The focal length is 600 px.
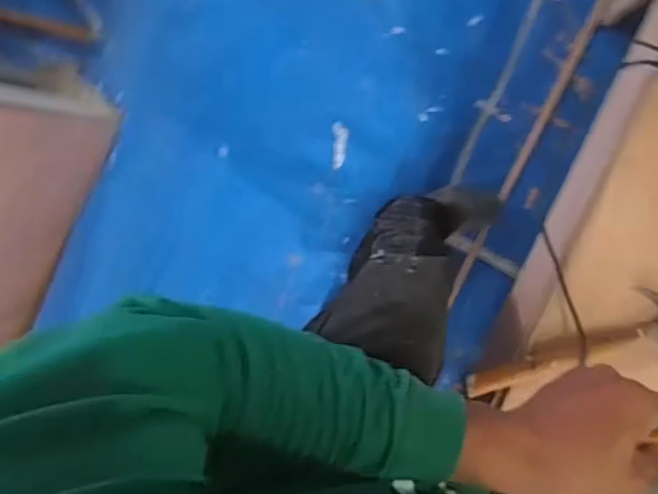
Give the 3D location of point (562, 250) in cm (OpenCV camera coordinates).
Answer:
(33.4, 0.4, 81.0)

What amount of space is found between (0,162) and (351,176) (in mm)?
664

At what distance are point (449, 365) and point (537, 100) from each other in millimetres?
684

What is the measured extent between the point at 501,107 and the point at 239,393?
1198 millimetres

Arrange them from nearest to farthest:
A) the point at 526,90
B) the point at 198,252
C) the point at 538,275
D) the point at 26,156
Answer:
the point at 538,275 < the point at 26,156 < the point at 526,90 < the point at 198,252

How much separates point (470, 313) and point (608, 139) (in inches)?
28.95

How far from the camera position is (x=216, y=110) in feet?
4.692

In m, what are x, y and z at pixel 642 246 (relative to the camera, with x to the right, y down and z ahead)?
(0.454, -0.001, 0.803)

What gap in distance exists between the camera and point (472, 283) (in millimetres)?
1452

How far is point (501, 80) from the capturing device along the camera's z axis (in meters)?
1.368

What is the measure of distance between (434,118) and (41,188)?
810 mm

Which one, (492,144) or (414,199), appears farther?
(492,144)

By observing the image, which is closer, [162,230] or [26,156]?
[26,156]

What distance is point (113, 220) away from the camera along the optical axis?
146.1 cm

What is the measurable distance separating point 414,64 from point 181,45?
1.756 feet

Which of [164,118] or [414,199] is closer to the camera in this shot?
[414,199]

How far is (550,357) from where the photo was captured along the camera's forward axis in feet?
2.544

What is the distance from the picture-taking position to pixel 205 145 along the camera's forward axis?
56.66 inches

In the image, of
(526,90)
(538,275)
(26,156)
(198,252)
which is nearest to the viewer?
(538,275)

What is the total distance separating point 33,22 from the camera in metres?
1.477

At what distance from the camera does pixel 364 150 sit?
54.88 inches

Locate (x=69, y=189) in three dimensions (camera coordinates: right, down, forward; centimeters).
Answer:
(-52.7, -12.6, 138.0)

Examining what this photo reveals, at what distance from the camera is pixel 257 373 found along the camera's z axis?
13.61 inches
